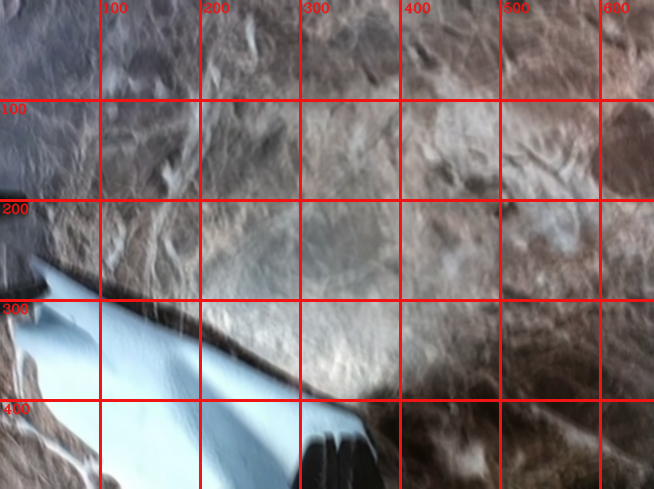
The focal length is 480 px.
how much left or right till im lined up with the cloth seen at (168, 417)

That's 1.8 inches to the left.

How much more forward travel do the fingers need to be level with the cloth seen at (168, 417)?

About 0.8 inches, forward only.

